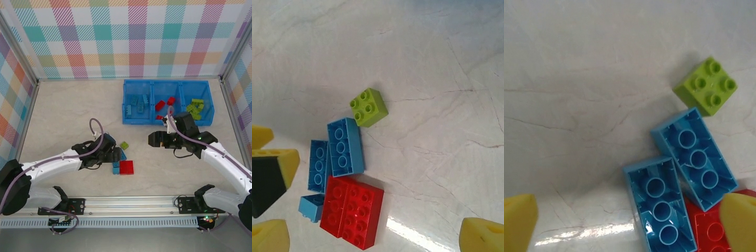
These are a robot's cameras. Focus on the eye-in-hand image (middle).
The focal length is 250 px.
The gripper tips — how far from the small blue brick near <312, 206>? Answer in cm. Reply in plain English.

The small blue brick near <312, 206> is located 21.4 centimeters from the end effector's fingertips.

